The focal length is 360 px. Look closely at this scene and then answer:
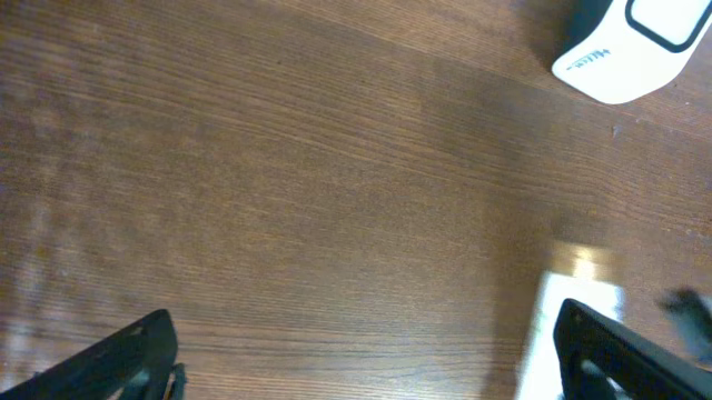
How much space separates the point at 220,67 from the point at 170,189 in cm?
9.8

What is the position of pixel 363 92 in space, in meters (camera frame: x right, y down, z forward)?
(0.005, -0.089, 0.297)

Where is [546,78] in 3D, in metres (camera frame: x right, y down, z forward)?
(0.182, -0.118, 0.345)

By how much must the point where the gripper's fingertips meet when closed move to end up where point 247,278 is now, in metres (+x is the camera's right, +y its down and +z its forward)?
(-0.080, 0.024, 0.173)

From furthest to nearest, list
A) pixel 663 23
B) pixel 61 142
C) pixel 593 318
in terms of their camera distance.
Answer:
pixel 663 23, pixel 61 142, pixel 593 318

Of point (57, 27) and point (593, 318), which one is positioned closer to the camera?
point (593, 318)

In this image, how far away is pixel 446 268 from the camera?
310 millimetres

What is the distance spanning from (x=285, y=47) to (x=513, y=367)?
33.7 cm

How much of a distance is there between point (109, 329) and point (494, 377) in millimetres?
307

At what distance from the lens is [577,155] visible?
350 mm

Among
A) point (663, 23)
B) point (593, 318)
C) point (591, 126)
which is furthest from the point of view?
point (591, 126)

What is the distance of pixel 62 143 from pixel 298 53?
177mm

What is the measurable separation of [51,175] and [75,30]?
10.1cm

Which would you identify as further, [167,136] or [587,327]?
[167,136]

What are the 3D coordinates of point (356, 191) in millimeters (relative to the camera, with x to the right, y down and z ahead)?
(0, -7, 292)

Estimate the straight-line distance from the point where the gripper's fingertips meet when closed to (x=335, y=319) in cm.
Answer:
19.8

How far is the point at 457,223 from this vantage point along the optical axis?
314 millimetres

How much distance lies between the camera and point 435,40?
31.6cm

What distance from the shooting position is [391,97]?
30.3cm

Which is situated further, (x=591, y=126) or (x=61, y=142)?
(x=591, y=126)

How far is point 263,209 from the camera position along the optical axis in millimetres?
273

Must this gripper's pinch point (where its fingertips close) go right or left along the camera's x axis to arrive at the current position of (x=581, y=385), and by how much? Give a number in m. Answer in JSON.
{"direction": "right", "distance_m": 0.052}

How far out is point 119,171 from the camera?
0.249 m

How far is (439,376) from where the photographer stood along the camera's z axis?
0.997 feet

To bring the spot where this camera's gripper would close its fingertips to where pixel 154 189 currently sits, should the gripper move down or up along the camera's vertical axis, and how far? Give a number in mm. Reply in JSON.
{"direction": "up", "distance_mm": 42}

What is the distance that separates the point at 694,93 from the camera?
0.394 meters

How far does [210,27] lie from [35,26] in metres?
0.111
